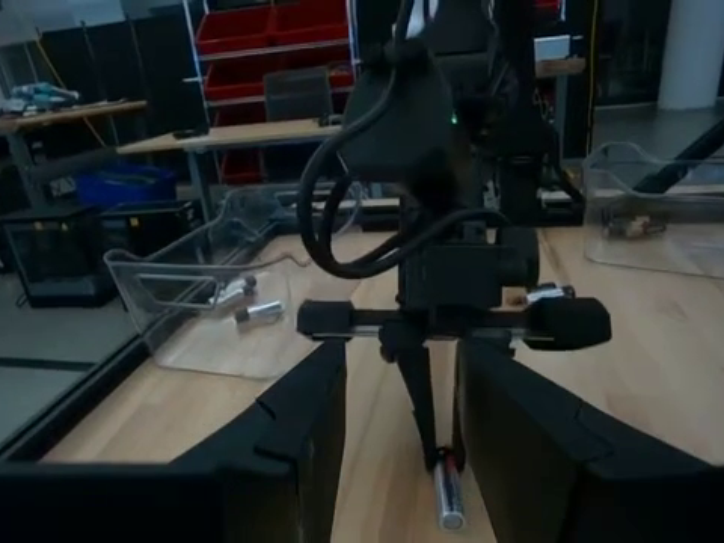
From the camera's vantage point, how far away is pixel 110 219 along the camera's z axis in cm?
252.3

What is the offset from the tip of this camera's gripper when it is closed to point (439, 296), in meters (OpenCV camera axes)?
(0.032, -0.007, 0.145)

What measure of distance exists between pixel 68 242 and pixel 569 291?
274.3cm

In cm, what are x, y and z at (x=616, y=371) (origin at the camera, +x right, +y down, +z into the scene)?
(19.1, 7.6, 37.0)

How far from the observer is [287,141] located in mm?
2837

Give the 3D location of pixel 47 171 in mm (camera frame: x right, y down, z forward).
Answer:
(-2057, -656, 3130)

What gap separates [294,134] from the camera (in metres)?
2.833

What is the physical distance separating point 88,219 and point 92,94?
211.1 cm

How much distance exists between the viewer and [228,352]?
0.448 metres

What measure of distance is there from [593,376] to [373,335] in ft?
0.593

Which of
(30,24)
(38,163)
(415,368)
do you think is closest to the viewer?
(415,368)

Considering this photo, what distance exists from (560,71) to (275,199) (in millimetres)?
2137

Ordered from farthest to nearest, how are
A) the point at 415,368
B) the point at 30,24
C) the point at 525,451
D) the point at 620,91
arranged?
the point at 620,91 → the point at 30,24 → the point at 415,368 → the point at 525,451

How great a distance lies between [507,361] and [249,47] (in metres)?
3.907

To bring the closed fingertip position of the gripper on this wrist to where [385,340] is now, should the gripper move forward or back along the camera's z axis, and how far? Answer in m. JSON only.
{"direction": "forward", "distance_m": 0.187}

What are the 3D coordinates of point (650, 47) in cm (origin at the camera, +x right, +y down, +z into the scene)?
(268.6, -208.4, 457.8)

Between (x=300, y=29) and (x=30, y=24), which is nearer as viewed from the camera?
(x=300, y=29)

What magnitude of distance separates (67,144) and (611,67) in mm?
4811

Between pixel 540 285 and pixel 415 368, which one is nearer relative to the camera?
pixel 415 368

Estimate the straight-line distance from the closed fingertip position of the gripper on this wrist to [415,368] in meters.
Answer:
0.191

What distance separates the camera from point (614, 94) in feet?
15.679

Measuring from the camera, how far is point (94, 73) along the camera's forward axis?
4.053 m

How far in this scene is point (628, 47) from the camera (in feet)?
15.150

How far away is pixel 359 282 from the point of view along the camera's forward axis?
0.567 meters

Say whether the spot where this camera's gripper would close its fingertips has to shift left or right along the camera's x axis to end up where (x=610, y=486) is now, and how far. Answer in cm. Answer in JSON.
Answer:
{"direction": "right", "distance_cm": 1.9}

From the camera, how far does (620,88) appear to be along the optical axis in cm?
475.1

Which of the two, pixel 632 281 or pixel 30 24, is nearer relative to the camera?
pixel 632 281
